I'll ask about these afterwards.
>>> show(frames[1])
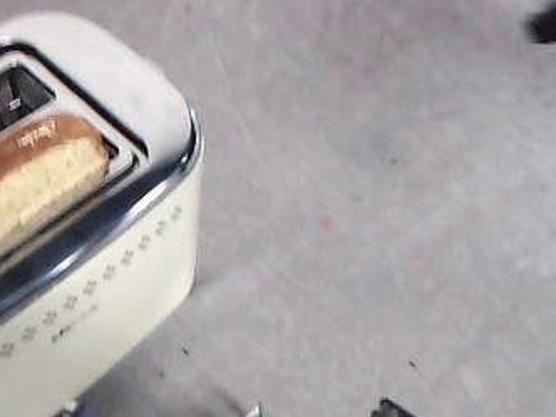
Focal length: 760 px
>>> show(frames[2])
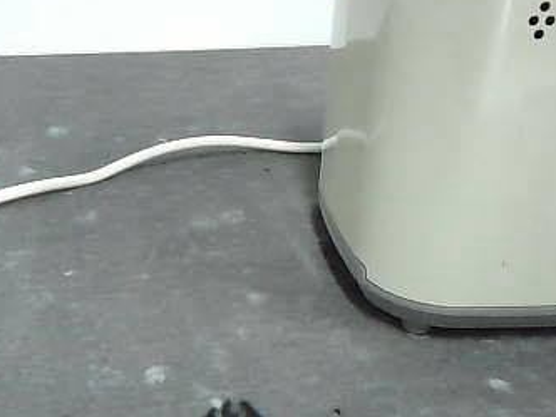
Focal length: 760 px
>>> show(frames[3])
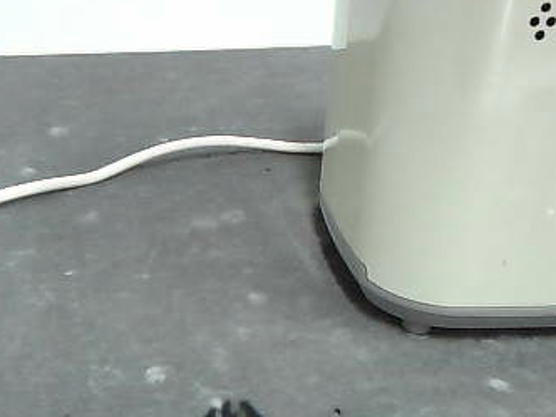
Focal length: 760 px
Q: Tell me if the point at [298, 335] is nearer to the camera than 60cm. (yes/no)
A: Yes
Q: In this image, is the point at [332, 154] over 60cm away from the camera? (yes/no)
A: No
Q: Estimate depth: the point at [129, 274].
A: Around 39.4cm
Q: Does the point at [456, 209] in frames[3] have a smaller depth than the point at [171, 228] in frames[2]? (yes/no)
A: Yes
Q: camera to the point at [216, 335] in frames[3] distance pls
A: Around 34.9cm
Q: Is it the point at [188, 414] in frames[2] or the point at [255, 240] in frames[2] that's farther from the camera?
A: The point at [255, 240] in frames[2]
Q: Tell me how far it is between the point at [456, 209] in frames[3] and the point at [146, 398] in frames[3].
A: Around 14.9cm
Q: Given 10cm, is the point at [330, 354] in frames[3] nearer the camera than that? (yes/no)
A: No
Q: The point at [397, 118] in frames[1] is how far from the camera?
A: Around 69.1cm
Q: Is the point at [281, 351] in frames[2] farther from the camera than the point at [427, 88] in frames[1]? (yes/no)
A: No
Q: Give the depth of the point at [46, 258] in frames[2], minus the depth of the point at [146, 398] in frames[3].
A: 9.5cm
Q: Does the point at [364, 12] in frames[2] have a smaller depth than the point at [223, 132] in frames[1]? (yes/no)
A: Yes
